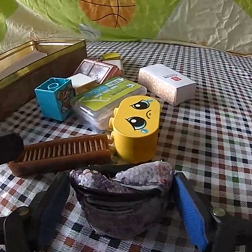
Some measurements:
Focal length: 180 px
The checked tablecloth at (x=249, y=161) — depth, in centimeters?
About 14.5 cm.
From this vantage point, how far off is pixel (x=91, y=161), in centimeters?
It's roughly 14.6 cm from the lens.
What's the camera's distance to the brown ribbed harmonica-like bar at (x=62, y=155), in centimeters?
I'd estimate 14.5 cm.
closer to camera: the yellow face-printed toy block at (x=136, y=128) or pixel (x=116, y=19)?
The yellow face-printed toy block at (x=136, y=128) is nearer.
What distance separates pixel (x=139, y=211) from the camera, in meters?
Its depth is about 0.091 m.
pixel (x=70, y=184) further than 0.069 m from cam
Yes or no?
Yes
